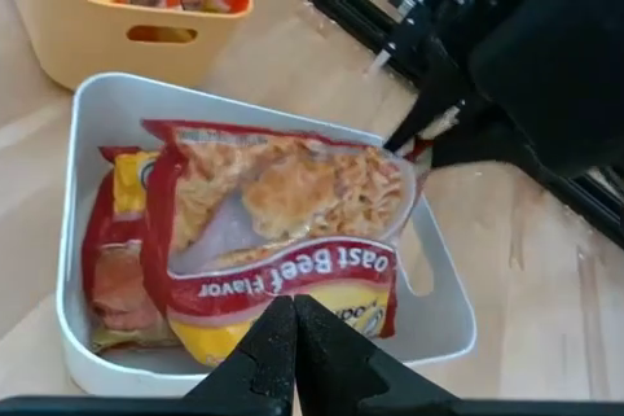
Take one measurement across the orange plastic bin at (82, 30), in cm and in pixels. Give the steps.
Real span ≈ 12.1 cm
Edges: (33, 44), (224, 44)
Span in pixels = 224 − 33 = 191 px
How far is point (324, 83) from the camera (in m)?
0.43
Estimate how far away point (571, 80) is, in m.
0.10
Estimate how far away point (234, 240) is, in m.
0.17
